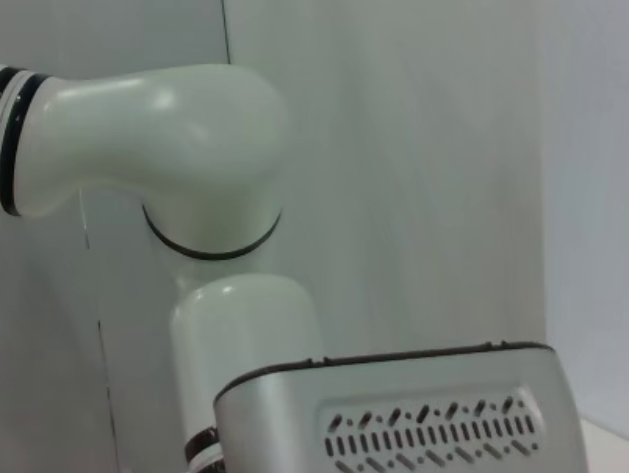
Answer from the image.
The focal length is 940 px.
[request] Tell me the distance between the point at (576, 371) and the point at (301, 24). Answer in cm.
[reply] The distance is about 103.5 cm.
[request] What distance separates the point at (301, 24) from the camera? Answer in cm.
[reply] Somewhere near 170.6 cm.
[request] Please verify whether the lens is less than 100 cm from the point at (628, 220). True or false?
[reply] true
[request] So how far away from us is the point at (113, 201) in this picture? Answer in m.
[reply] It's roughly 2.052 m from the lens.
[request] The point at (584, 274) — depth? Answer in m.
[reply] 0.807 m from the camera.
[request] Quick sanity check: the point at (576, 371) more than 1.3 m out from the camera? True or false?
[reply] false
